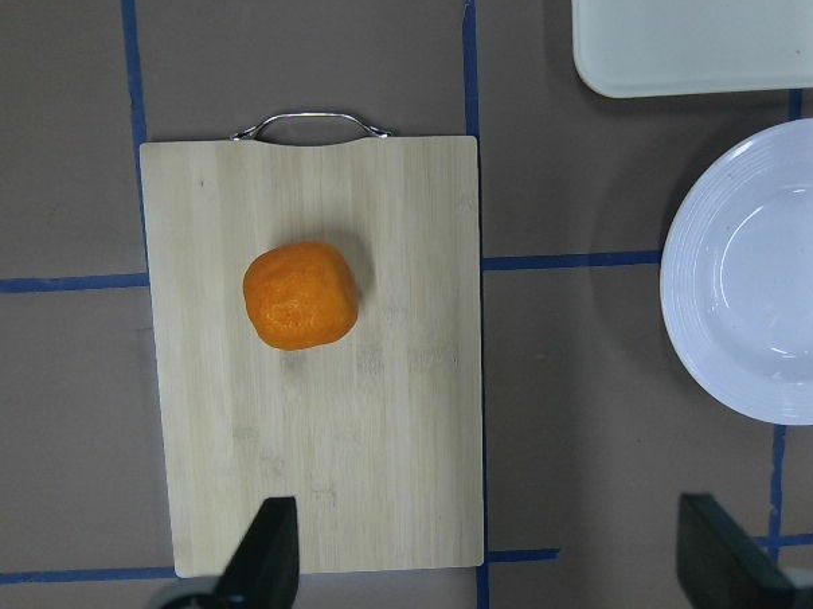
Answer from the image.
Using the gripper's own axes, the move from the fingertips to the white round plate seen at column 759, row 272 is 23.3 cm right, 3.7 cm up and 31.1 cm forward.
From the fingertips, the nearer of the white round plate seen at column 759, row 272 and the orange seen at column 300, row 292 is the orange.
